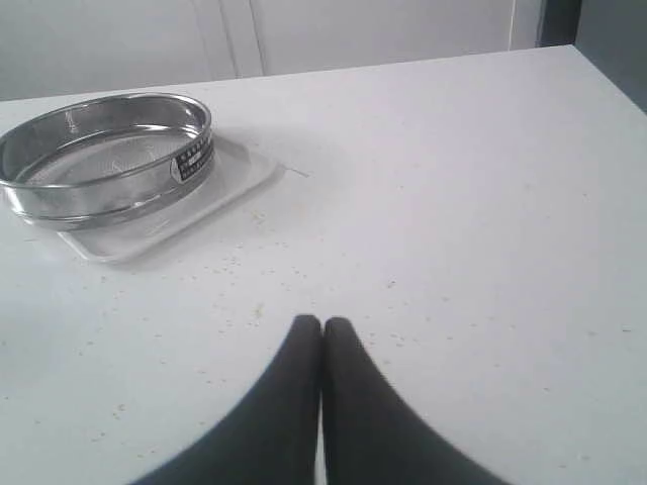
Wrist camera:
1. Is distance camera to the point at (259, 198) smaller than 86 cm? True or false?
True.
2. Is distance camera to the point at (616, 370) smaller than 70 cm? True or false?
True.
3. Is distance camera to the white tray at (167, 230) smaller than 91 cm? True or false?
True.
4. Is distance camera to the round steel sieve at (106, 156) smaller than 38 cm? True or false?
False.
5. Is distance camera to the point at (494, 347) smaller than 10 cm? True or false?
False.
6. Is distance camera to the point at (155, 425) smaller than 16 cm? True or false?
False.
